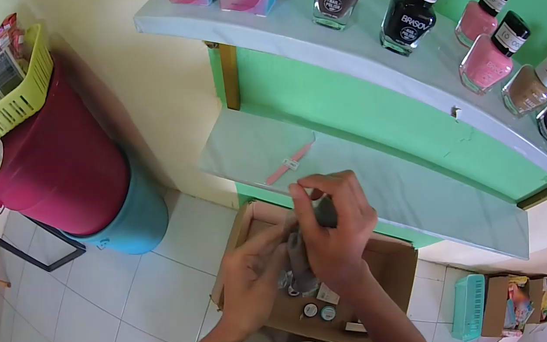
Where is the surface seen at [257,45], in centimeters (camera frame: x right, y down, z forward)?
(-0.8, -7.0, 14.0)

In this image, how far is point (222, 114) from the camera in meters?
0.39

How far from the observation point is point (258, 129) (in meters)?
0.37

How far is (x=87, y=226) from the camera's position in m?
0.55

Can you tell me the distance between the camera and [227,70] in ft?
1.04

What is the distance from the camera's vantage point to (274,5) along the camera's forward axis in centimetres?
14.1

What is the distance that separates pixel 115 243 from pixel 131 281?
0.922 feet

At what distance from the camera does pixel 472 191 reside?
356 millimetres

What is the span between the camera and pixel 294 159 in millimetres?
352

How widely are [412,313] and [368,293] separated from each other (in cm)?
86.3

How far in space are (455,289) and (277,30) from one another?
1227 mm

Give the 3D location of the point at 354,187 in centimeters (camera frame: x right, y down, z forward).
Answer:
(6.7, 1.4, 21.6)

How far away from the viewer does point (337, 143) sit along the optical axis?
1.206 ft

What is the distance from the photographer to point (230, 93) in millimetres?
356

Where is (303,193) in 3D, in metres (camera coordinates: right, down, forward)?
(0.025, 0.019, 0.227)
